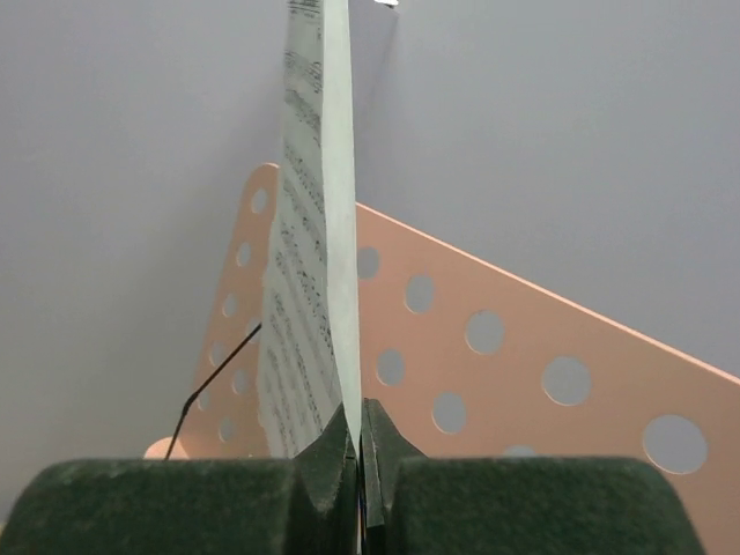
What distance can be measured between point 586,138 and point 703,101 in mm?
123

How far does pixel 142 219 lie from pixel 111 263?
7.9 centimetres

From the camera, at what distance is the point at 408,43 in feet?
2.716

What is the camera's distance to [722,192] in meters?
0.509

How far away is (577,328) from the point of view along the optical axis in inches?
7.94

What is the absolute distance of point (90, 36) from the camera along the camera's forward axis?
0.609 meters

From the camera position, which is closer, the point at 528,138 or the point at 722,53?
the point at 722,53

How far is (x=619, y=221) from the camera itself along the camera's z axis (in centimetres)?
57.8

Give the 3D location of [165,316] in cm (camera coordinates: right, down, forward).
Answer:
(-34.0, 6.5, 83.2)

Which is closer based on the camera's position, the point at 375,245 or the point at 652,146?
the point at 375,245

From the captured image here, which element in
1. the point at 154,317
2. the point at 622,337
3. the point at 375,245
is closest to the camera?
the point at 622,337

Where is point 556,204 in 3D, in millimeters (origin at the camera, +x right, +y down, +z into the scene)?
(234, -92, 631)

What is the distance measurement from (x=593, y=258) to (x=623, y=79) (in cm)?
21.2

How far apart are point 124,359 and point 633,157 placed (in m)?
0.790

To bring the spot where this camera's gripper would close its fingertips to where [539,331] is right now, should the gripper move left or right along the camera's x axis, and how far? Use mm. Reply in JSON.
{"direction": "right", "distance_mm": 75}

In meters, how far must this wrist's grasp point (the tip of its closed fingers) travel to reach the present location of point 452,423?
0.107

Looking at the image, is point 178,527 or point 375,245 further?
point 375,245

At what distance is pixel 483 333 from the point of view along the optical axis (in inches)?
9.13

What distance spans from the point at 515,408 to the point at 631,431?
0.048 meters

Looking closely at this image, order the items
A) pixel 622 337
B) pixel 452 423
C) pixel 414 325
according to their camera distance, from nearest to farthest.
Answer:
pixel 622 337 < pixel 452 423 < pixel 414 325

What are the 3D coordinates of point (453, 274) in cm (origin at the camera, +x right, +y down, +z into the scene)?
(4.1, -0.1, 24.7)

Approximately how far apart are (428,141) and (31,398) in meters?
0.716

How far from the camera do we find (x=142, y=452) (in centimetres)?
91.4

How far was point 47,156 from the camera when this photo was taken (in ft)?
2.062

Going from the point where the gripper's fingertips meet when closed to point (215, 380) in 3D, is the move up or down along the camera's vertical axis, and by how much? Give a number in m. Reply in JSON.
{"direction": "down", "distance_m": 0.044}

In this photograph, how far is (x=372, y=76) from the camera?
2.884 feet

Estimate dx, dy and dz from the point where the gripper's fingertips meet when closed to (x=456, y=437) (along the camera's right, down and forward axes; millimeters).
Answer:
(43, 38, 90)
